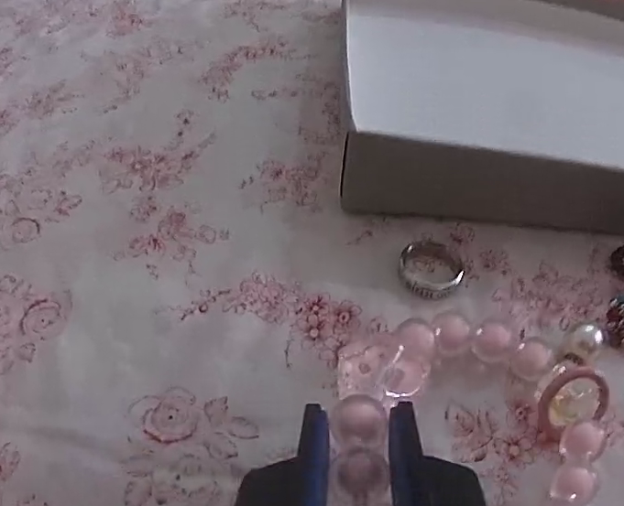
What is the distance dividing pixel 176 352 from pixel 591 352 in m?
0.126

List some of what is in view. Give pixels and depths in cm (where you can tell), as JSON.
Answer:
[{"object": "pink bead bracelet", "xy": [476, 347]}, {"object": "empty box", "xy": [591, 200], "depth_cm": 18.6}]

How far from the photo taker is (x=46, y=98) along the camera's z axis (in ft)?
0.821

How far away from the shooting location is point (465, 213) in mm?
196

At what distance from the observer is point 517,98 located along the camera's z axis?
262 millimetres

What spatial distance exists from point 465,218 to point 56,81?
0.696ft

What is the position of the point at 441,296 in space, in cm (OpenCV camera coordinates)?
(4.1, 1.4, 17.6)

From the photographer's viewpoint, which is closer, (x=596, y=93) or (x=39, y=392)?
(x=39, y=392)

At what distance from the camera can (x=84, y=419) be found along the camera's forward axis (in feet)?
0.464

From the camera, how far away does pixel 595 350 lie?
0.157 m

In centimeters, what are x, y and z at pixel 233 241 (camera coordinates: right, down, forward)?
(-2.7, -0.4, 18.9)

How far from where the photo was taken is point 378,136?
17.4 cm

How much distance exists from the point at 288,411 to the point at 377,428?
31 millimetres

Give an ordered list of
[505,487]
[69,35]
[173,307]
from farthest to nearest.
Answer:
[69,35] → [173,307] → [505,487]

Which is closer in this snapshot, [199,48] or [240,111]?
[240,111]

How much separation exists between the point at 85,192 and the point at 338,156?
0.329 ft

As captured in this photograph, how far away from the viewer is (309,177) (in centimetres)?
21.3

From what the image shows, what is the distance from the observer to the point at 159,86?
0.841 ft
